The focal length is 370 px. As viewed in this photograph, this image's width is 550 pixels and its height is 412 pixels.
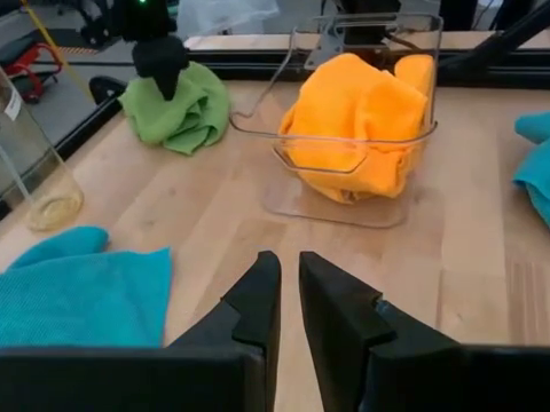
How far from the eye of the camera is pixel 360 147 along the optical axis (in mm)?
349

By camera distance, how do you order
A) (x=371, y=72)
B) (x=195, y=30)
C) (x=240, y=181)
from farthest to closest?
(x=195, y=30) → (x=240, y=181) → (x=371, y=72)

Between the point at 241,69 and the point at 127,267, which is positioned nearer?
the point at 127,267

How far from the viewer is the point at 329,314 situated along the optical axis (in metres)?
0.077

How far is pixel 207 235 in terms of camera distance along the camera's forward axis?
379 millimetres

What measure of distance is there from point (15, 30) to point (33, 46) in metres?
1.642

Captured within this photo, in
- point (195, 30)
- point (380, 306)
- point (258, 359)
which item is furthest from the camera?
point (195, 30)

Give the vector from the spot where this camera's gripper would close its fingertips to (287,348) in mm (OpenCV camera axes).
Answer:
(5, 88, 172)

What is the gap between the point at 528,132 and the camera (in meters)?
0.383

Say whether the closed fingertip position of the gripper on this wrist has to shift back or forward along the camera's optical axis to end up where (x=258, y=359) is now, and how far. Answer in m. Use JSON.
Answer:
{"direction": "back", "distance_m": 0.060}

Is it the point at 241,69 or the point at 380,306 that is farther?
the point at 241,69

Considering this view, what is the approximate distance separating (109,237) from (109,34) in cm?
23.8

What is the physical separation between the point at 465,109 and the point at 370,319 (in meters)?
0.489

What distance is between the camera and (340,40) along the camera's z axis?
0.514m

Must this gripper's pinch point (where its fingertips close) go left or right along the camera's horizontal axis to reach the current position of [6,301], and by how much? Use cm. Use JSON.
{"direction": "left", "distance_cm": 19.9}

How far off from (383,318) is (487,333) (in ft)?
0.842

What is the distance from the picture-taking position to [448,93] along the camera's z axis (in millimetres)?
510

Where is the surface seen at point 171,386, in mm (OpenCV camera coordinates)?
(-10, 17, 35)

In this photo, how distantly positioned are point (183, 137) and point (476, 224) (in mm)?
359

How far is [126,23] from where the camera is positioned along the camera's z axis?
426mm

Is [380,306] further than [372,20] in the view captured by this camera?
No

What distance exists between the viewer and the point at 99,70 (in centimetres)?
318.6

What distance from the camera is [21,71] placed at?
9.369ft

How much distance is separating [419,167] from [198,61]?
1.507 ft

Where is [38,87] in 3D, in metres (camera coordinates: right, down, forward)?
(-1.938, -0.972, 2.912)

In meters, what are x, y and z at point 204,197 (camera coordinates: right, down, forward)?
(-0.081, -0.010, 0.422)

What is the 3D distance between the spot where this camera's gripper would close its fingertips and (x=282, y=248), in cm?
24.4
